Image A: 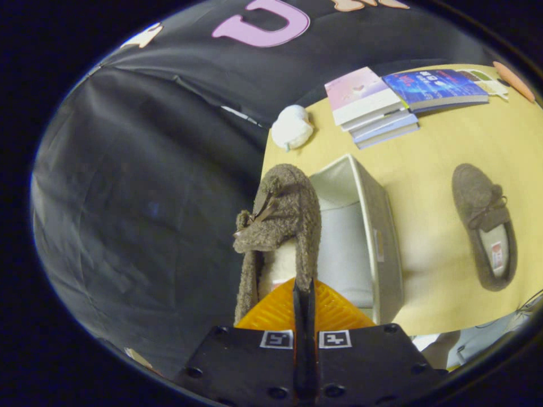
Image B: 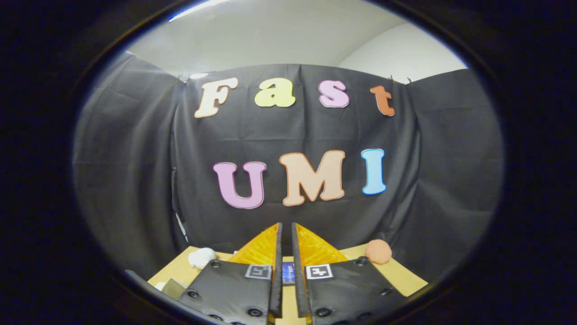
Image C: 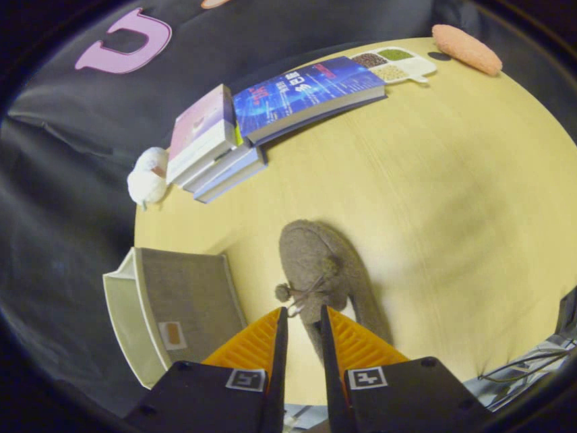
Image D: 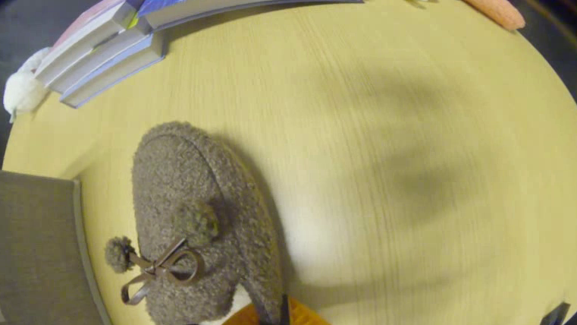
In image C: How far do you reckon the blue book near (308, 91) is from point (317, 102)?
4.5 centimeters

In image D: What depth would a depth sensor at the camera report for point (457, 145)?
16.8 centimeters

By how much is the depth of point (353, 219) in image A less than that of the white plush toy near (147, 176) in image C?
14.4 centimeters

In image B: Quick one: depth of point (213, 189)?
77.0 centimeters

